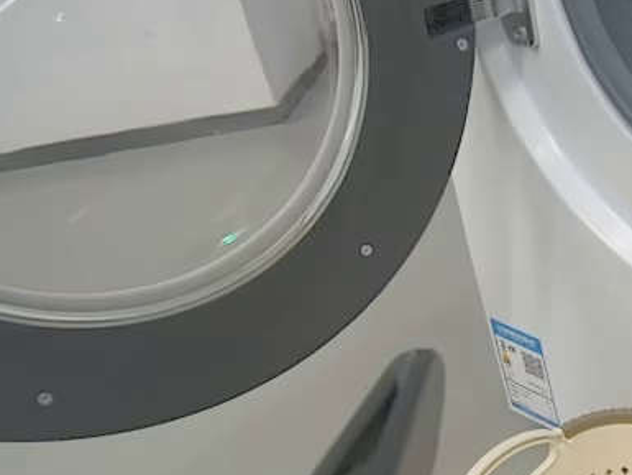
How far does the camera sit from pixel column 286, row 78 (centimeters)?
48.6 centimeters
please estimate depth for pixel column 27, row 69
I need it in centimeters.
44.9 centimeters
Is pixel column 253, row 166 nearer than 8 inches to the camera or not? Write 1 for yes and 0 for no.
0
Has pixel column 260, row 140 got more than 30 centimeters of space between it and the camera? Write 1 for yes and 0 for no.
1
